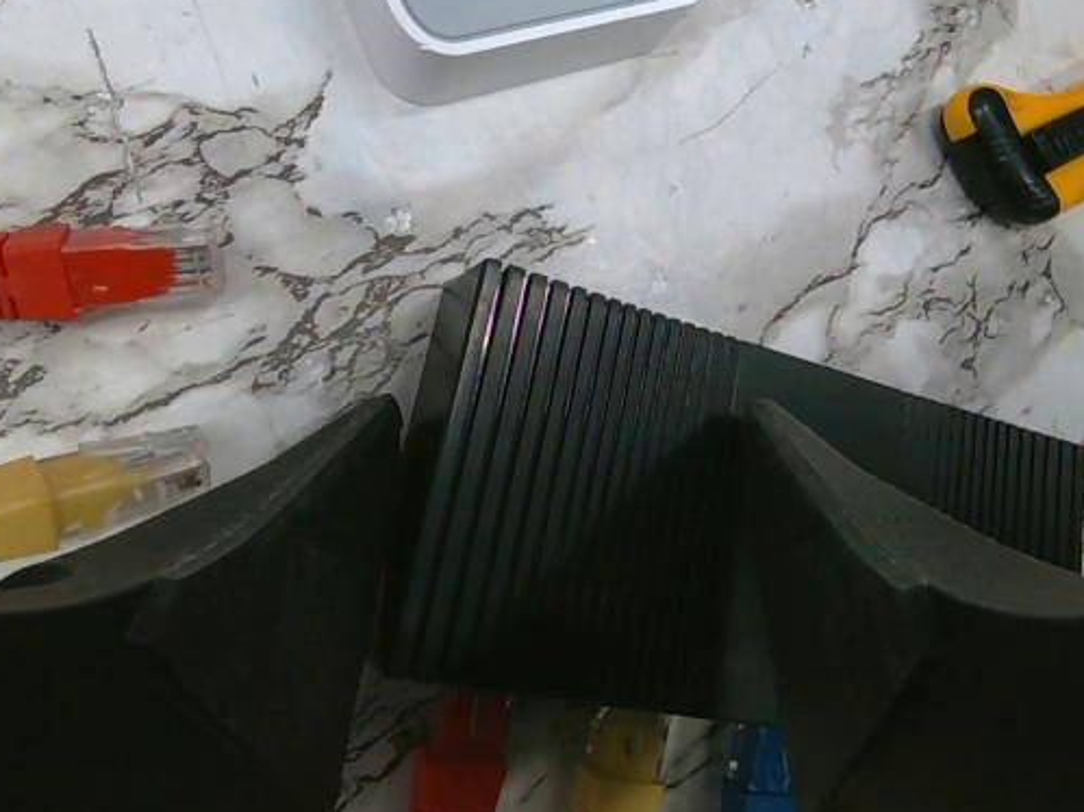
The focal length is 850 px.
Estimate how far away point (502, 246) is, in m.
0.170
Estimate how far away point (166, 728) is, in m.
0.070
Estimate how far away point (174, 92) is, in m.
0.150
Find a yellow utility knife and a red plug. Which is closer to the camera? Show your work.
Yellow utility knife: pixel (1026, 155), depth: about 21.1 cm
Red plug: pixel (42, 270), depth: about 12.4 cm
Comparison: 12.4 < 21.1
Answer: red plug
